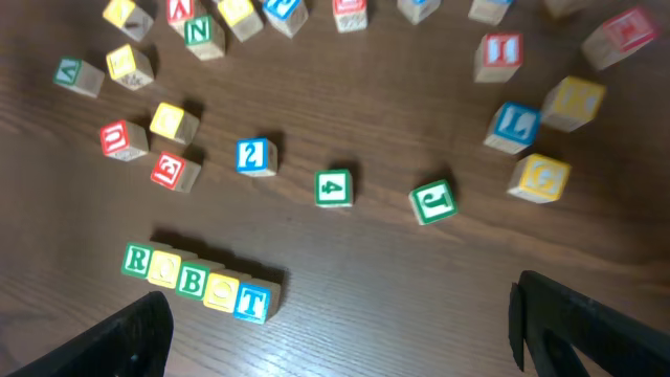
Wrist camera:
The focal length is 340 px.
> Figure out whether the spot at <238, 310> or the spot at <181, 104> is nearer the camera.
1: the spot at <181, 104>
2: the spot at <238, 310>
2
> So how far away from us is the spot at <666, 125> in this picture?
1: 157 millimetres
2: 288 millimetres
2
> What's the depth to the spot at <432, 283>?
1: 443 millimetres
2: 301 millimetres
2
